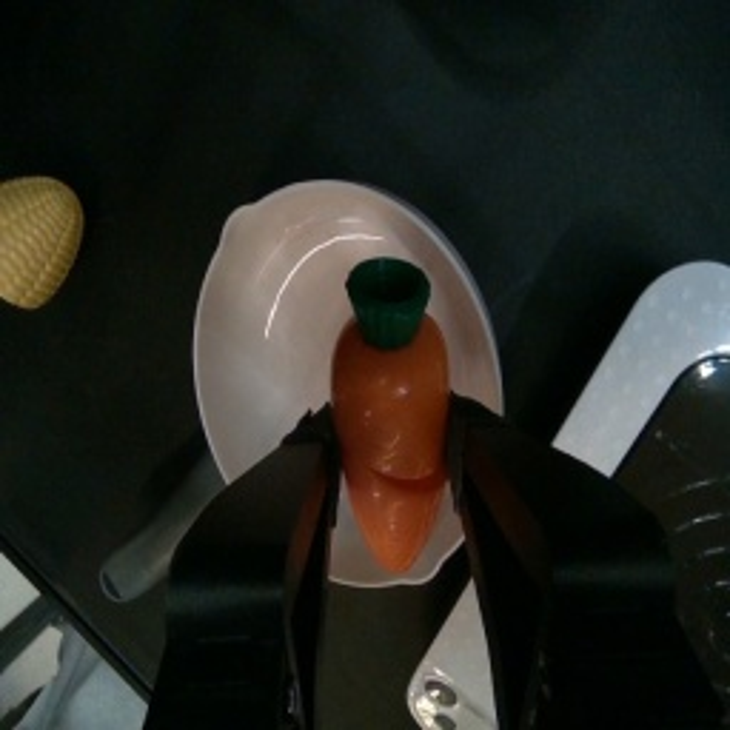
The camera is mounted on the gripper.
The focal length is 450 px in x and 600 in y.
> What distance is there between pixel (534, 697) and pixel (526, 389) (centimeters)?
11.0
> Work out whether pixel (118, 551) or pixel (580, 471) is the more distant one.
pixel (118, 551)
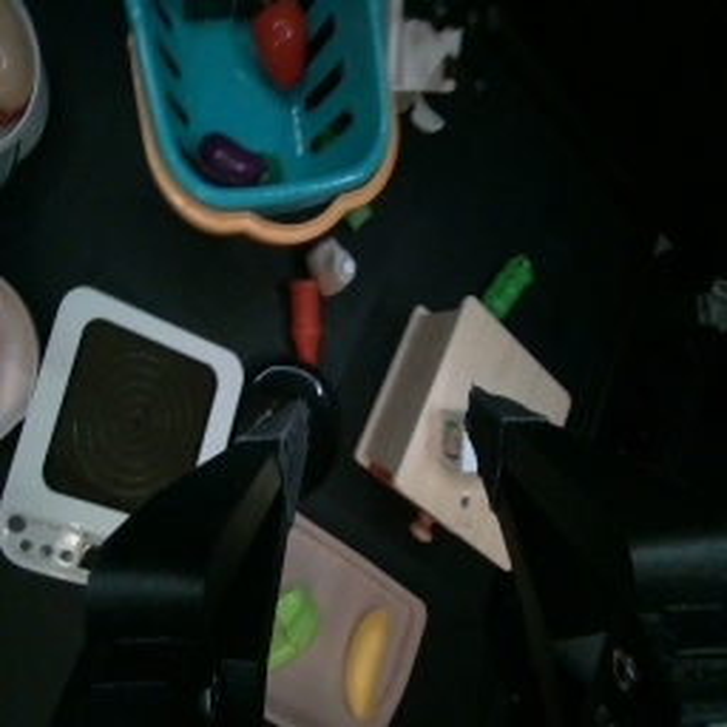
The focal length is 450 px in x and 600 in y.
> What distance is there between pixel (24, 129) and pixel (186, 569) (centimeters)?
39.6
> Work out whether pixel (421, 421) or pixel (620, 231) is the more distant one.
pixel (620, 231)
